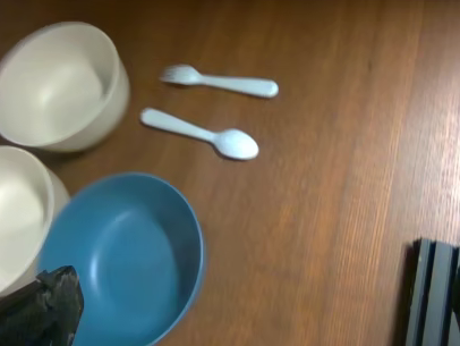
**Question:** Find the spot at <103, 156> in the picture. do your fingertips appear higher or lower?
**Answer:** In the picture, the fingertips appear lower than the spot at <103, 156>.

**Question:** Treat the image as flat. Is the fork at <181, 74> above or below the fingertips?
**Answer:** The fork at <181, 74> appears above the fingertips in the image.

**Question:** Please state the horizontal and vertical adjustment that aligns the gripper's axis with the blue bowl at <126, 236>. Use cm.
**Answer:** The gripper should go 14.8 cm to the left and 18.5 cm down.

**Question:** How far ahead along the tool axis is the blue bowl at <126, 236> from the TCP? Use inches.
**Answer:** 10.3 in or so.

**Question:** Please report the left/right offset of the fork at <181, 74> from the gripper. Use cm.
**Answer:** Maybe 9.9 cm to the left.

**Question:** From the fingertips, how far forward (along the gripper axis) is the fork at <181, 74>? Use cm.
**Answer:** 39.5 cm along the approach axis.

